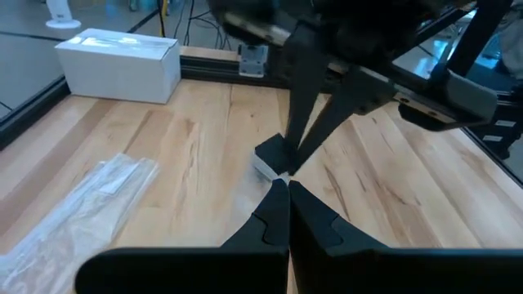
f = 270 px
The white box has a depth from the camera of 41cm.
The true width of the white box is 12cm.
